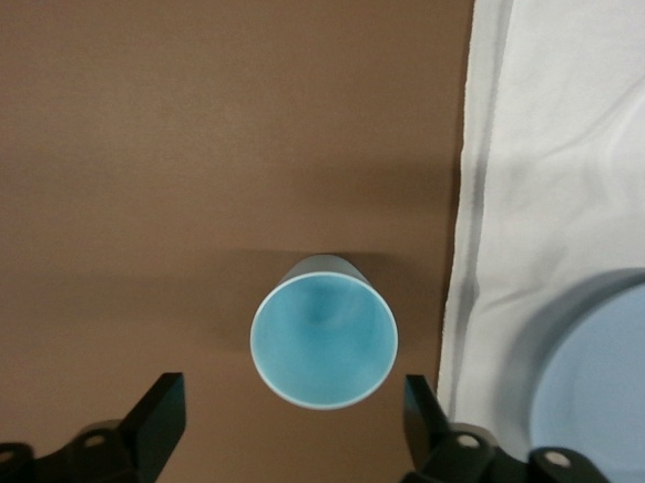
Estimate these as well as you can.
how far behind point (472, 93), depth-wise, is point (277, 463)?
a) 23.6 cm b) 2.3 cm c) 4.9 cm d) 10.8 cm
c) 4.9 cm
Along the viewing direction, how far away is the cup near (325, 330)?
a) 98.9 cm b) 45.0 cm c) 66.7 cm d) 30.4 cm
d) 30.4 cm
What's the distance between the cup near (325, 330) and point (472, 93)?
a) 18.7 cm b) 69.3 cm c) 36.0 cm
a) 18.7 cm
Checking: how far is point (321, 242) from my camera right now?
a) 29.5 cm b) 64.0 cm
a) 29.5 cm
